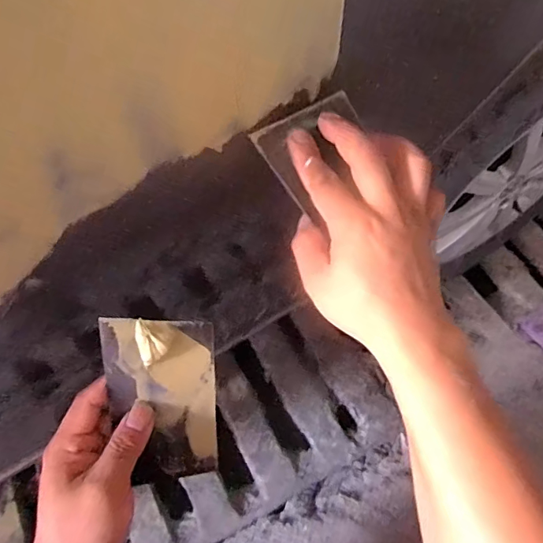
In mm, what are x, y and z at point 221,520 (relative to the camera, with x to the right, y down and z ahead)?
(-88, 438, 837)

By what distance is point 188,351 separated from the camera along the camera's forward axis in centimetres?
33.6

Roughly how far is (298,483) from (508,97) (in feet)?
2.312

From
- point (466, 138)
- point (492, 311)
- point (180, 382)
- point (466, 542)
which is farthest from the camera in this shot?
point (492, 311)

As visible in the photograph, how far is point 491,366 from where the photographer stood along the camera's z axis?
98.8 centimetres

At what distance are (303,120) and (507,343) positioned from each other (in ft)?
2.834

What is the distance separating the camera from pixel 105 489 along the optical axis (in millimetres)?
295

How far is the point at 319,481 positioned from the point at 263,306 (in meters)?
0.402

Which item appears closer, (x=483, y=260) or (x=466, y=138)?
(x=466, y=138)

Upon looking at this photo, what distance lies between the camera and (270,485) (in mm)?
867

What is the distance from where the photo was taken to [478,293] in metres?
1.105

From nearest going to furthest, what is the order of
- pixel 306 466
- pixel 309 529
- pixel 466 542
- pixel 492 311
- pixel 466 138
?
1. pixel 466 542
2. pixel 466 138
3. pixel 309 529
4. pixel 306 466
5. pixel 492 311

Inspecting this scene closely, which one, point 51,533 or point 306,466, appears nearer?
point 51,533

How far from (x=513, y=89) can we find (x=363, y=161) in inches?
17.67

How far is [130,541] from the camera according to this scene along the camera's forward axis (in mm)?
825

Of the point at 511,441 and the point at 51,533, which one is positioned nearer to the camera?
the point at 51,533

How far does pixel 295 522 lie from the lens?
2.601ft

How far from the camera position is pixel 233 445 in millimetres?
912

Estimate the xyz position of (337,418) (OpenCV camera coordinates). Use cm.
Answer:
(13.0, 28.8, 93.5)

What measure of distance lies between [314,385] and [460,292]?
0.412 meters

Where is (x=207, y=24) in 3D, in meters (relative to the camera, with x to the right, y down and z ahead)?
(-0.032, -0.124, 0.244)

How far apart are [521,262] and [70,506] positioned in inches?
43.72

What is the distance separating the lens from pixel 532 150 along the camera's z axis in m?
0.768
